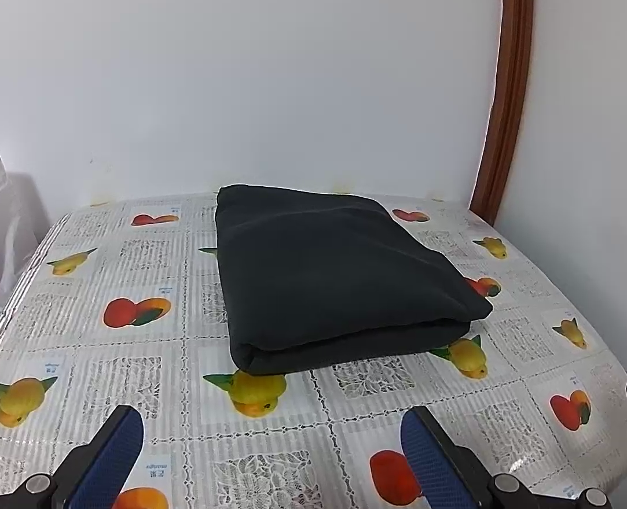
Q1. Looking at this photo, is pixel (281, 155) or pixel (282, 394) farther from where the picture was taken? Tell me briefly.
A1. Pixel (281, 155).

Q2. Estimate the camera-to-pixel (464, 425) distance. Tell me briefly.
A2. That's 11.3 inches.

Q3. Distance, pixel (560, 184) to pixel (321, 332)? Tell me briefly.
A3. Approximately 26.6 inches.

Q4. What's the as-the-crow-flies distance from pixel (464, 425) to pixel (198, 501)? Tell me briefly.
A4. My estimate is 9.7 inches.

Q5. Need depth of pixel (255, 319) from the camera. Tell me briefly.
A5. I'd say 11.6 inches.

